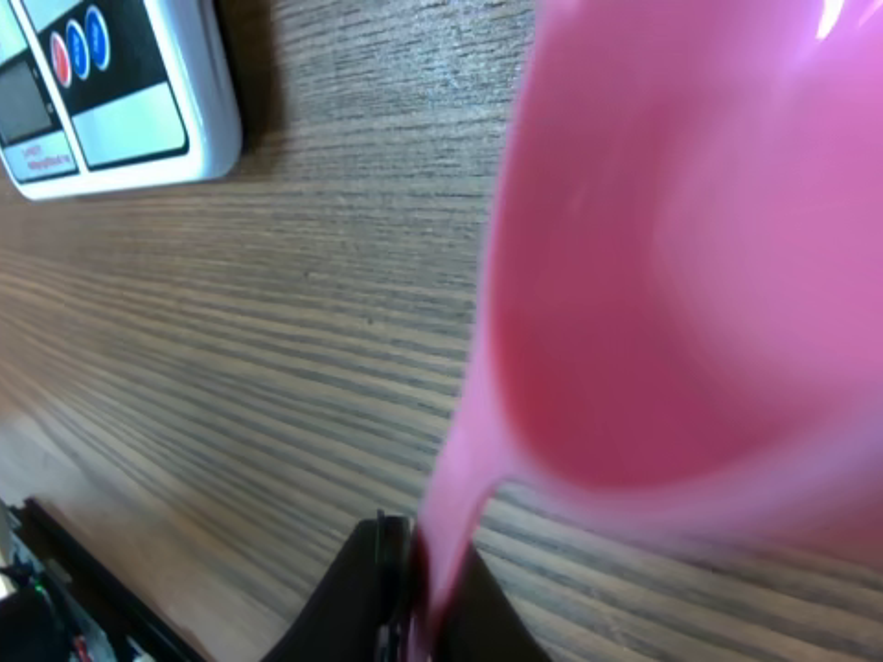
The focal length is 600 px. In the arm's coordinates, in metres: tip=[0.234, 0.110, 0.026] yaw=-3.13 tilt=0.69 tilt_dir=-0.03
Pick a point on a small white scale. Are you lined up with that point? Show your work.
Small white scale: pixel (96, 74)
Where the gripper would land if lowered vertically: (531, 443)
Error right in the image ≈ -0.129 m
Error up in the image ≈ 0.070 m
Image right, in the arm's axes = (cos(yaw), sin(yaw)) = (cos(-3.13), sin(-3.13)) = (-1.000, -0.012)
Image up, in the arm's axes = (-sin(yaw), cos(yaw)) = (0.012, -1.000)
Move = error right × image right + error up × image up = -0.129 × (-1.000, -0.012) + 0.070 × (0.012, -1.000) = (0.130, -0.068) m
Target = tip + move = (0.234, 0.110) + (0.130, -0.068) = (0.364, 0.042) m
Length of the move = √(0.130² + (-0.068)²) = 0.147 m
Lined up (within 0.02 m)? 0.147 ≥ 0.02, so no
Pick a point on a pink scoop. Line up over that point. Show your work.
Pink scoop: pixel (738, 368)
Where the gripper would land if lowered vertically: (531, 443)
Error right in the image ≈ 0.033 m
Error up in the image ≈ 0.030 m
Image right, in the arm's axes = (cos(yaw), sin(yaw)) = (cos(-3.13), sin(-3.13)) = (-1.000, -0.012)
Image up, in the arm's axes = (-sin(yaw), cos(yaw)) = (0.012, -1.000)
Move = error right × image right + error up × image up = 0.033 × (-1.000, -0.012) + 0.030 × (0.012, -1.000) = (-0.033, -0.030) m
Target = tip + move = (0.234, 0.110) + (-0.033, -0.030) = (0.201, 0.080) m
Length of the move = √((-0.033)² + (-0.030)²) = 0.045 m
Already lined up (within 0.02 m)? 0.045 ≥ 0.02, so no
